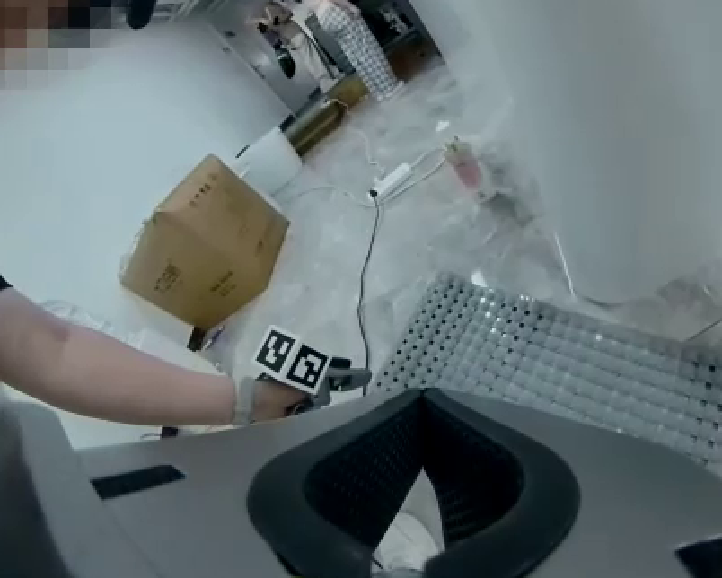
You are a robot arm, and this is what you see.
Which has the lower depth value, the spot at <311, 176> or the spot at <243, 358>?
(a) the spot at <243, 358>
(b) the spot at <311, 176>
Answer:
a
As seen in the photo, which lies farther from the camera: the spot at <652, 65> or the spot at <609, 368>?
(a) the spot at <609, 368>
(b) the spot at <652, 65>
Answer:
a
What's the length of the vector from the spot at <345, 236> to the spot at <652, 65>?
(a) 29 centimetres
(b) 46 centimetres
(c) 111 centimetres
(d) 71 centimetres
Answer:
c
Tell me the distance between the camera and the spot at <345, 236>.
(a) 216 centimetres
(b) 115 centimetres
(c) 61 centimetres
(d) 33 centimetres
Answer:
b
Are the camera and the spot at <600, 115> separated by more than 9 centimetres?
(a) No
(b) Yes
Answer:
b
Depth estimate for the spot at <291, 401>, please.
(a) 10 centimetres
(b) 78 centimetres
(c) 39 centimetres
(d) 20 centimetres
Answer:
c
Length of the straight line joining the spot at <609, 368> and the spot at <600, 115>?
(a) 38 centimetres
(b) 12 centimetres
(c) 69 centimetres
(d) 21 centimetres
Answer:
a
